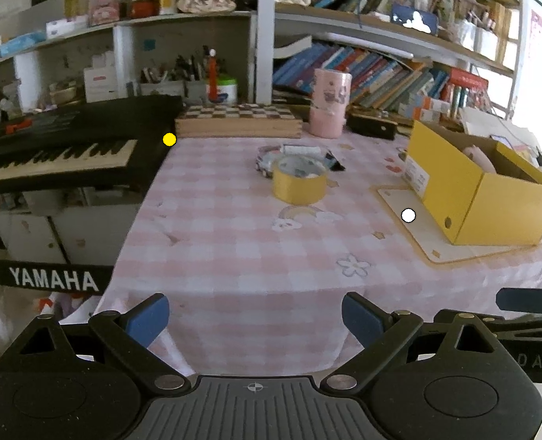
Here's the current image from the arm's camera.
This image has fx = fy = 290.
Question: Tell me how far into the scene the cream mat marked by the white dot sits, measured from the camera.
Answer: Approximately 417 mm

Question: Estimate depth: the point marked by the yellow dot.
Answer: Approximately 588 mm

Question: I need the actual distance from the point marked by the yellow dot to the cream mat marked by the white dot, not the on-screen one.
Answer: Approximately 489 mm

